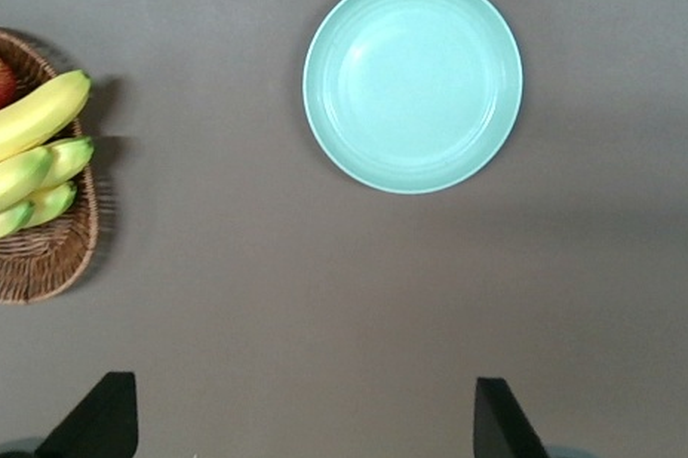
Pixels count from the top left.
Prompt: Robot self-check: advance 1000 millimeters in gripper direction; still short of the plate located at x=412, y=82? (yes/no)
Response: no

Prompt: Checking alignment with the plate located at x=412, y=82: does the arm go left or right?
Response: right

